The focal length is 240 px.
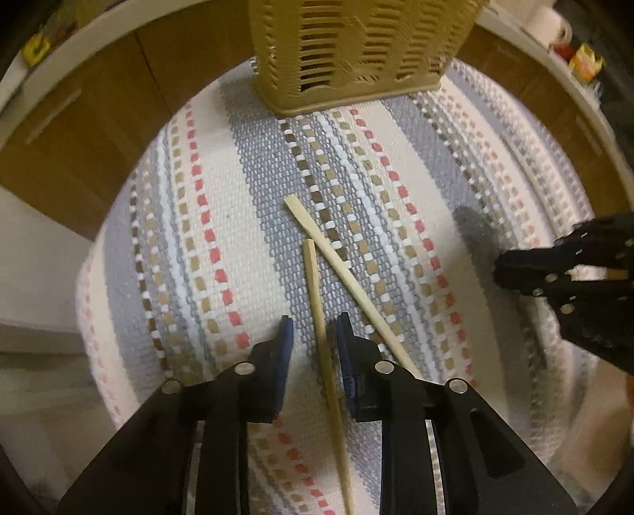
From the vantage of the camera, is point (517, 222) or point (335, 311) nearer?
point (335, 311)

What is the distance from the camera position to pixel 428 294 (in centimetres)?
13.9

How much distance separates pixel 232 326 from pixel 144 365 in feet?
0.231

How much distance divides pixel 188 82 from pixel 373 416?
1.441 ft

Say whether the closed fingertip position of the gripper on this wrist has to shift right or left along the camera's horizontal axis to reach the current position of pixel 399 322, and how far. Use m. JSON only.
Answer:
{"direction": "right", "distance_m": 0.049}

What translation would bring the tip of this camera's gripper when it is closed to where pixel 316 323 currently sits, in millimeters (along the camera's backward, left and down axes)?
(0, 0, -2)

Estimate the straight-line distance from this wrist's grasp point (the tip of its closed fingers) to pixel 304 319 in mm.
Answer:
8

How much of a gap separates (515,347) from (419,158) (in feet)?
0.546

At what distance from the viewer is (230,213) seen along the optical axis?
0.142 metres

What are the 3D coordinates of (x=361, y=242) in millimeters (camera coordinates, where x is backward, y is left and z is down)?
(-143, -27, -12)

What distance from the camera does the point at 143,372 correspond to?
11.6 cm

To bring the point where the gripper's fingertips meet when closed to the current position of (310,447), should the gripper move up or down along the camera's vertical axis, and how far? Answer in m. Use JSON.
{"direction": "down", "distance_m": 0.075}

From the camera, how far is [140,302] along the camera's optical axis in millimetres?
126

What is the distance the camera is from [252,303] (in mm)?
132

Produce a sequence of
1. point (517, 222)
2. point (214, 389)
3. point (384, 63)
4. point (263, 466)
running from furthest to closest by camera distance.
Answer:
point (517, 222)
point (384, 63)
point (263, 466)
point (214, 389)

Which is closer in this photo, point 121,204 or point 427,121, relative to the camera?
point 121,204

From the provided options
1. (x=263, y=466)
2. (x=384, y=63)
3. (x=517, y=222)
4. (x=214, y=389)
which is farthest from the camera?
(x=517, y=222)

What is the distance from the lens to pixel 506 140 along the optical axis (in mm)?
180

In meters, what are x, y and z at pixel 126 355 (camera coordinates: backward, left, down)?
(-0.117, 0.127, 0.062)

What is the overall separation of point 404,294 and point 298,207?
0.082 meters

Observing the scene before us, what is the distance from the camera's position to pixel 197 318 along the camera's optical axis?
5.01 inches

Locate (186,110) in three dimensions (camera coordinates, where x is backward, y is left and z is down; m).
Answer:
(-0.158, 0.112, -0.132)

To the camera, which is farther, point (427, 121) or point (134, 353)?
point (427, 121)

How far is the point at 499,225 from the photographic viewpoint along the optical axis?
0.155 metres

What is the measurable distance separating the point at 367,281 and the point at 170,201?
5.45 inches

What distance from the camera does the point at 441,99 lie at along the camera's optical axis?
181 millimetres

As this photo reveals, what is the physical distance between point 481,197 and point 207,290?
0.209 m
